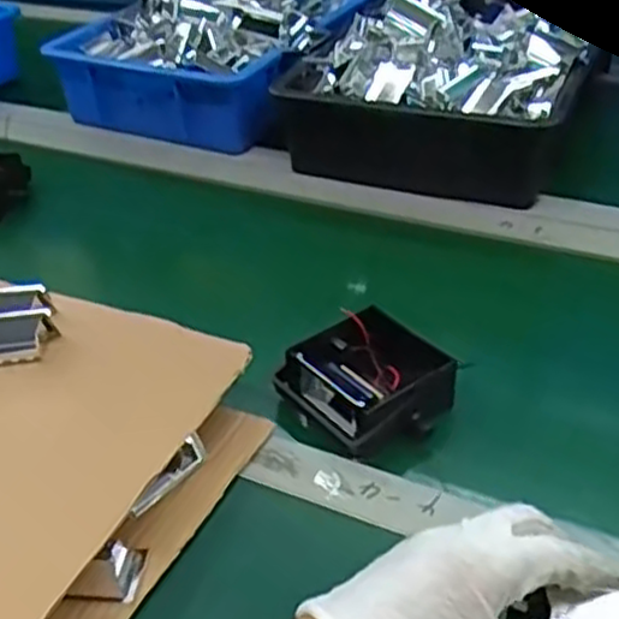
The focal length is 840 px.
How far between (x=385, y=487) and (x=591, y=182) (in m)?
0.585

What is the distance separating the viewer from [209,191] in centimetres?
102.1

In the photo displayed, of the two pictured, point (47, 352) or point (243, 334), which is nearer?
point (47, 352)

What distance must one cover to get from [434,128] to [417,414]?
32.1cm

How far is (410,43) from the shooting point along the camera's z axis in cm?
89.3

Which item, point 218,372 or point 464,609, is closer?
point 464,609

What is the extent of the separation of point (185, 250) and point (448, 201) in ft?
1.285

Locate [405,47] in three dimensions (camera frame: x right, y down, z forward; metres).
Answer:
(0.101, -0.275, 0.892)

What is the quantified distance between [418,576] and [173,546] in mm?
187

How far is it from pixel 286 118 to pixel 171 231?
0.272 m

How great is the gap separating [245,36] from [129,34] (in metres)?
0.161

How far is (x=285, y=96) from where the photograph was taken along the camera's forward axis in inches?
31.75

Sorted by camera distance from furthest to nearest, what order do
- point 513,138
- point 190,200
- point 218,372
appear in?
point 190,200 > point 513,138 > point 218,372

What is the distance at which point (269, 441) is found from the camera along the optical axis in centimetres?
55.1

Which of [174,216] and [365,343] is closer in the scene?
[365,343]

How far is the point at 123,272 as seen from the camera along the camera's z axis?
1043 mm

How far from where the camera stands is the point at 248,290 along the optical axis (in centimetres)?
114.3

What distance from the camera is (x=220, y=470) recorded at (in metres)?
0.528

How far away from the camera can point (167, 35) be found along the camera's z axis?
943mm

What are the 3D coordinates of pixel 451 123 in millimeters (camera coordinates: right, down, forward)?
(126, -166, 759)

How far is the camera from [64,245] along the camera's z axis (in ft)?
3.162

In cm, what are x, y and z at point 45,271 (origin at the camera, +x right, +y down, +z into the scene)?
(-30.5, -4.4, 96.4)

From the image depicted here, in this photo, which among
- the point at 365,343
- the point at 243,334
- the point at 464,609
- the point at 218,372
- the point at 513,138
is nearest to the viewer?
the point at 464,609
